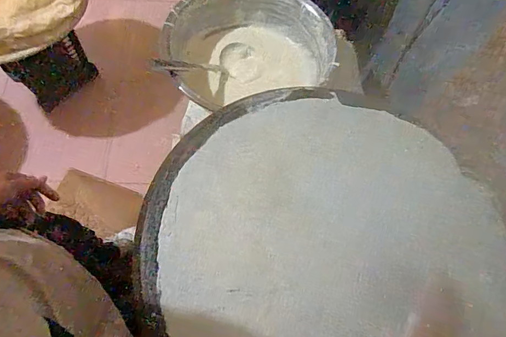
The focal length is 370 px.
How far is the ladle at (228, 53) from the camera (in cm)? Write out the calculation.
Endpoints: (154, 69), (251, 47)
Real size ≈ 25.0 cm
Size in the image = sqrt((251 - 154)^2 + (69 - 47)^2) = 99 px
Distance = focal length * real size / size in the image = 370 * 25.0 / 99 = 93.4 cm
